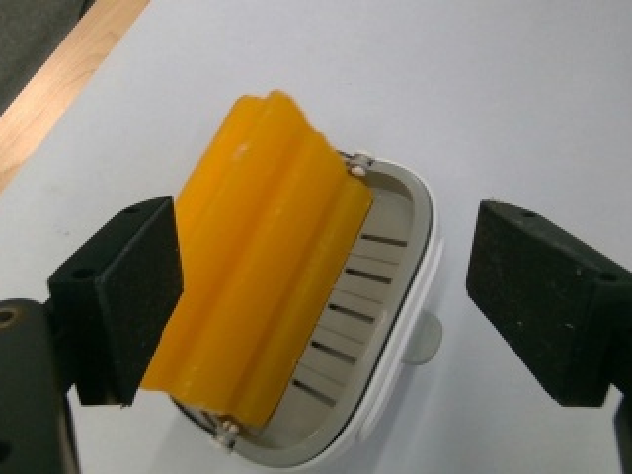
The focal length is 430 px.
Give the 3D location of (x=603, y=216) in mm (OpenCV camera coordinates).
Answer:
(144, -10, 220)

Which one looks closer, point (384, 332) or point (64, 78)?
point (384, 332)

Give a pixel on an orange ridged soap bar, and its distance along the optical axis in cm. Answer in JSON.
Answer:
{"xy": [263, 267], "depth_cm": 16.7}

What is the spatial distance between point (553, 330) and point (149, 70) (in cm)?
27.3

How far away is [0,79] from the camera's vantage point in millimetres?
1040

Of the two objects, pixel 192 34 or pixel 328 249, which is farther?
pixel 192 34

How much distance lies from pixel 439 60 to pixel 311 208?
14.3cm

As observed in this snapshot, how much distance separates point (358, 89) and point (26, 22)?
49.62 inches

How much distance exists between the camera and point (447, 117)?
0.244 metres

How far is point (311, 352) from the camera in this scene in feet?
0.556

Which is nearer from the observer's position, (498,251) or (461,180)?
(498,251)

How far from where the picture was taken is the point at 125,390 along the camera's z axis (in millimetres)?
77

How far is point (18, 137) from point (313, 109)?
7.95 inches

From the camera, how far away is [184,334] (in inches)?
6.04

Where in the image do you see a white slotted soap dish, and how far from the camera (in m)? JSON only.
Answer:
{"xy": [419, 287], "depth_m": 0.171}

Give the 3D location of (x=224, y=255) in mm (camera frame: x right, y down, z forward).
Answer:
(-35, 7, 160)

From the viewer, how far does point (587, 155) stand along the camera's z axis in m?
0.231

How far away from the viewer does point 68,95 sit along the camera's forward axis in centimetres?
28.8

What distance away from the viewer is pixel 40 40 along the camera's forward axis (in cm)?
107.5
